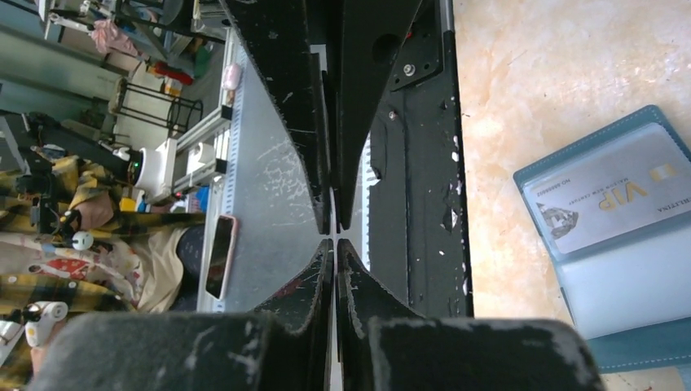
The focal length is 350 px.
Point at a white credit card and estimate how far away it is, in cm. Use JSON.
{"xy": [618, 191], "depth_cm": 23.8}
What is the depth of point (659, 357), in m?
0.200
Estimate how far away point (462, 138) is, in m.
0.352
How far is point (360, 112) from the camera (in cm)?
10.5
